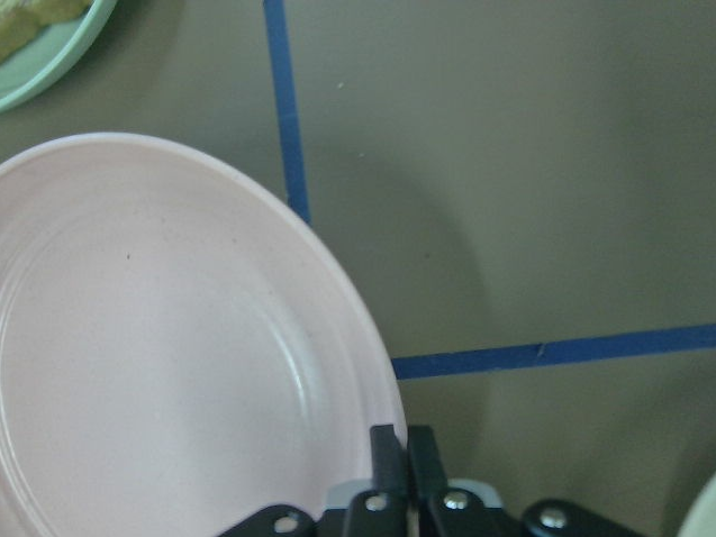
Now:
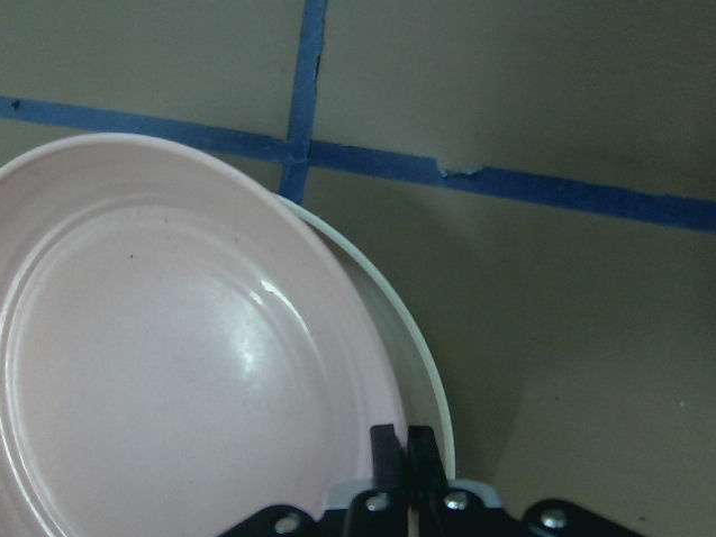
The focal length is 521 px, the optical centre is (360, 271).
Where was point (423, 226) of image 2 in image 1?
out of view
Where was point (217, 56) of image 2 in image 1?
out of view
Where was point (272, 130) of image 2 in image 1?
out of view
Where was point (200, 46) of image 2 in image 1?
out of view
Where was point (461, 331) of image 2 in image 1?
out of view
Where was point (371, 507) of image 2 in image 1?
on the gripper
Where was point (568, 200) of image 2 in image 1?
out of view
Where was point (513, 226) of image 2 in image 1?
out of view
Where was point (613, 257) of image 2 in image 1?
out of view
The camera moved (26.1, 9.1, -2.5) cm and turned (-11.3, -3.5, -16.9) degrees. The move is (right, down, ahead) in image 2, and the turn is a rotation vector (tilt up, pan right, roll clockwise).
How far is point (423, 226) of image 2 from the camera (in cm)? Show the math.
Match in image 1: out of view, so can't triangulate
Depth by eye ≈ 19.3 cm
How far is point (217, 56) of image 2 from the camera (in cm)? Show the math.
Match in image 1: out of view, so can't triangulate
Depth by eye ≈ 20.6 cm
